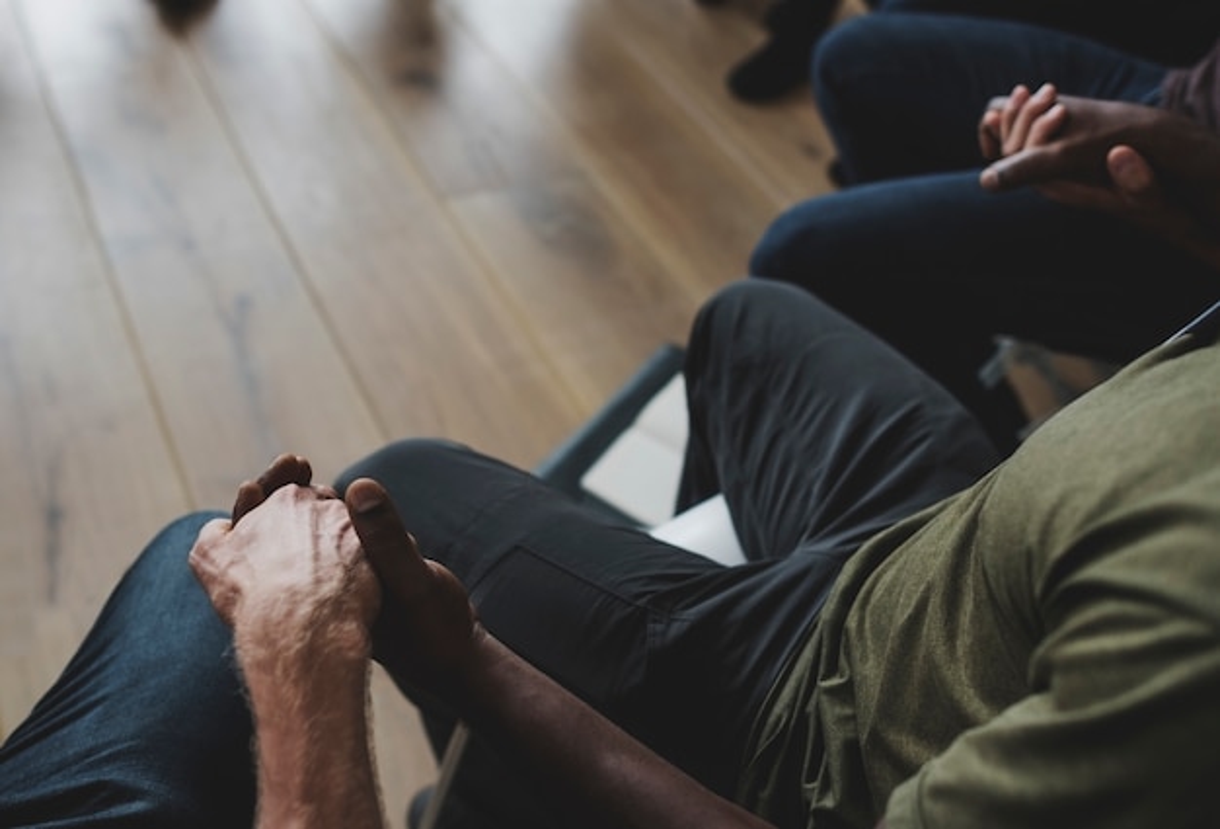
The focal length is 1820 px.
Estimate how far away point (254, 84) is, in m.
2.705
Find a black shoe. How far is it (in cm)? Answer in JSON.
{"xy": [770, 71], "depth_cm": 291.4}
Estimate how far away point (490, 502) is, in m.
1.525
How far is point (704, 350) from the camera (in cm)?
173.3
